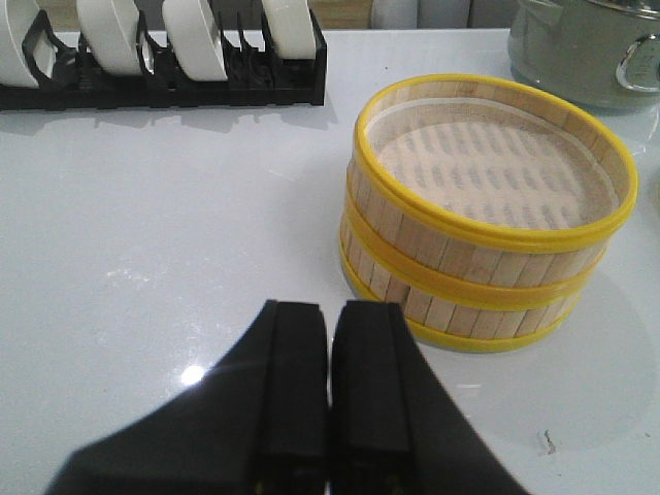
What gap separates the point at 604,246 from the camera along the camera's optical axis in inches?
14.38

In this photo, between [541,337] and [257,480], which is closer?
[257,480]

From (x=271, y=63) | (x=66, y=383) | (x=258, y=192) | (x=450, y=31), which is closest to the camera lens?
(x=66, y=383)

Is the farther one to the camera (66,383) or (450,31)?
(450,31)

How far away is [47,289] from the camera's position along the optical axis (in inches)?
16.43

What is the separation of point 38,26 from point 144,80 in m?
0.140

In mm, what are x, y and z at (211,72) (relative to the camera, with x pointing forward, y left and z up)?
(616, 144, 184)

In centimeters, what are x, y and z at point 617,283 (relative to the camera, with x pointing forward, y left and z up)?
(47.6, -26.7, -5.5)

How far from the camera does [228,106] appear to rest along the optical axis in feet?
2.116

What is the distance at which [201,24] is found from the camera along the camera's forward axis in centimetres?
57.4

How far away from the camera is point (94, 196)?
0.503m

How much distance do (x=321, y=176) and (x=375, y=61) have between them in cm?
30.1

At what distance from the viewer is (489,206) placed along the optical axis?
1.313 feet

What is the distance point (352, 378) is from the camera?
0.085m

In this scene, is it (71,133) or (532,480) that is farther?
(71,133)

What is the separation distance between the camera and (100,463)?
0.062m

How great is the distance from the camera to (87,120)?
0.598 metres

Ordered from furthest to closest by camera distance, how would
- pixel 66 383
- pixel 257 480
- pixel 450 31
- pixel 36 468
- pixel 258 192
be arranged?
pixel 450 31 → pixel 258 192 → pixel 66 383 → pixel 36 468 → pixel 257 480

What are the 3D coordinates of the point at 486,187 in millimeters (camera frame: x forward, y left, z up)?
(418, -128, 31)

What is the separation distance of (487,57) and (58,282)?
0.690 m

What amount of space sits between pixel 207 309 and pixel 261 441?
358mm

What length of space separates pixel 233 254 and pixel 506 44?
25.03 inches

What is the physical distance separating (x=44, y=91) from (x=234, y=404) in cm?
63.1
